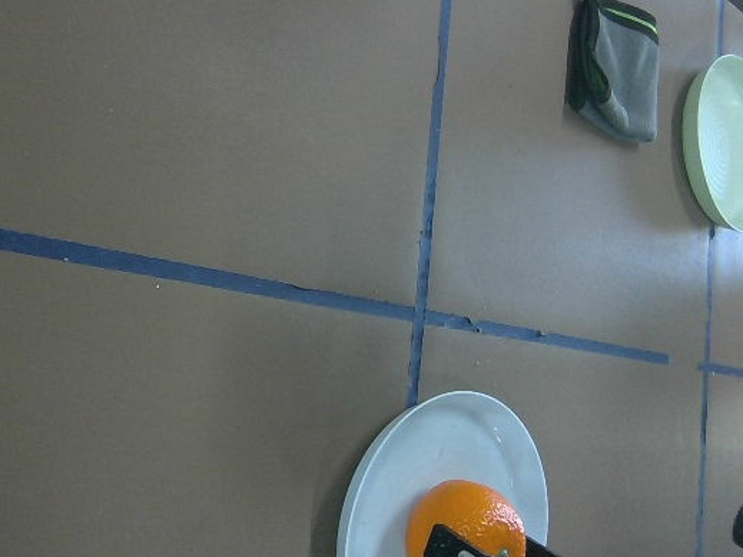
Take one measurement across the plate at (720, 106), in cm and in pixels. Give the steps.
Physical size ~ 17.6 cm
Edge pixels: (720, 57), (720, 224)
Apparent size = 224 - 57 = 167 px
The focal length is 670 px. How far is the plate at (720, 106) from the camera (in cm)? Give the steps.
Distance = focal length * physical size / apparent size = 670 * 17.6 / 167 = 70.6 cm
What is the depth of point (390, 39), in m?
0.447
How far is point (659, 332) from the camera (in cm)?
62.2
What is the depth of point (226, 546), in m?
0.364
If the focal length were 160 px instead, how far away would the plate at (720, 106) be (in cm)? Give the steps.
Distance = focal length * physical size / apparent size = 160 * 17.6 / 167 = 16.9 cm
